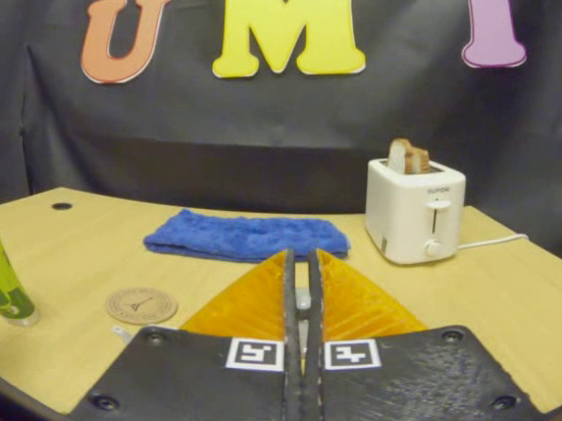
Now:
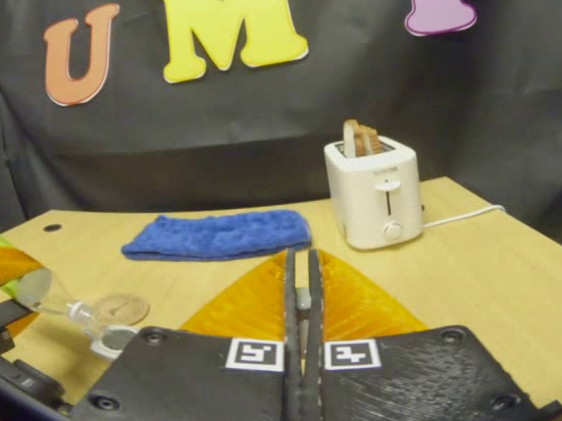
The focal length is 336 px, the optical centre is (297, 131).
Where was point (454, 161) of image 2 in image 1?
[482, 191]
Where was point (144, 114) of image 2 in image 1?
[185, 104]
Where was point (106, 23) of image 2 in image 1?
[158, 7]
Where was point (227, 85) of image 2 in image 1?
[278, 88]
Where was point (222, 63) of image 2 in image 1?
[277, 66]
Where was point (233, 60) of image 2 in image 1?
[288, 64]
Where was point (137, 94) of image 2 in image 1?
[180, 83]
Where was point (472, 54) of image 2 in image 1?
[517, 91]
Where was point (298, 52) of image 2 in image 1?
[355, 66]
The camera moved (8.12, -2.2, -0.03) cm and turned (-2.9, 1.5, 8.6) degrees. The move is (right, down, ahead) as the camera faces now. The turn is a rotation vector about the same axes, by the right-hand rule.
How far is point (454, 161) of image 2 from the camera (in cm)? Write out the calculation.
In image 1: (482, 191)
Lens distortion: too large to triangulate
Depth ≈ 75.2 cm
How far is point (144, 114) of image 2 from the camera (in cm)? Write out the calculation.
In image 1: (185, 104)
Lens distortion: too large to triangulate
Depth ≈ 84.2 cm
